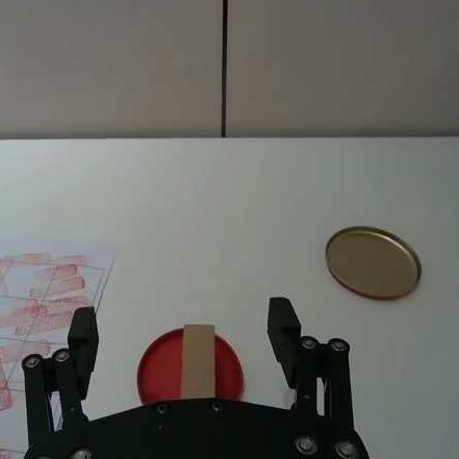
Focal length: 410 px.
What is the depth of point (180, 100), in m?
0.411
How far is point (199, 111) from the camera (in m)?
0.420
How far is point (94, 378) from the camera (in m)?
0.258
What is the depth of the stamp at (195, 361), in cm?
21.8
